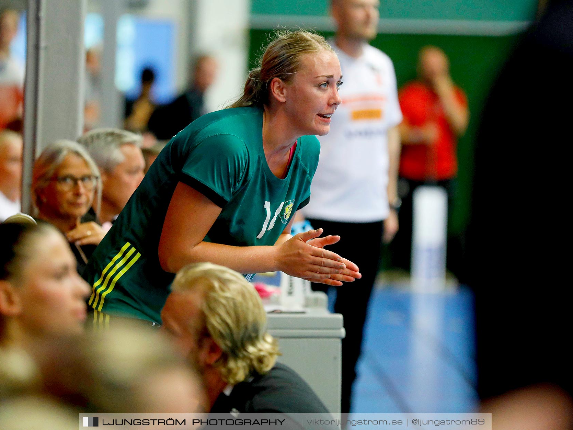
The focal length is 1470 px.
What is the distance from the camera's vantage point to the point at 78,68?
699 cm

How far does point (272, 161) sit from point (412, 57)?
1375 cm

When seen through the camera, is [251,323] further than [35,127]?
No

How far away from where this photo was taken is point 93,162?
6296mm

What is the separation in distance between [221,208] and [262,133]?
0.33 metres

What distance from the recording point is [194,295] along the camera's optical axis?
12.4 feet

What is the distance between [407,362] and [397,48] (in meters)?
8.20

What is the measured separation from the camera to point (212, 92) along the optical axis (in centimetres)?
2022

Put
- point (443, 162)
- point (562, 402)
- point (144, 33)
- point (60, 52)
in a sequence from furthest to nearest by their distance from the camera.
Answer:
point (144, 33) > point (443, 162) > point (60, 52) > point (562, 402)

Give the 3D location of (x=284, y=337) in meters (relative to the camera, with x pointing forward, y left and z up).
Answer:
(5.37, 0.01, -0.45)

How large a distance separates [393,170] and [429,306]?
231 inches

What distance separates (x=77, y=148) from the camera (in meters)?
6.14

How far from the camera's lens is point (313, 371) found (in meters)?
5.35

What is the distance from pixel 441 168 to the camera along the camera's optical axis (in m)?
16.5

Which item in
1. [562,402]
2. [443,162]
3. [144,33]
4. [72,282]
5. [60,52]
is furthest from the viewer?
[144,33]

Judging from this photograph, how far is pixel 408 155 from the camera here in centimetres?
1653

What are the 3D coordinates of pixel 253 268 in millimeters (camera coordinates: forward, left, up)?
(4285, 97, -156)

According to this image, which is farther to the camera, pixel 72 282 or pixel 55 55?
pixel 55 55

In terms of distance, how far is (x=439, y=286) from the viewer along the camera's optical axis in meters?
16.3

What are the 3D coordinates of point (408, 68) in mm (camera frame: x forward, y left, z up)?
(18064, -1501, 1794)

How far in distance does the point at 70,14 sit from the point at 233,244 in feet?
8.93

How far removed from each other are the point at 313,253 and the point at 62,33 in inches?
125

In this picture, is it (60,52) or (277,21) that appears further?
(277,21)
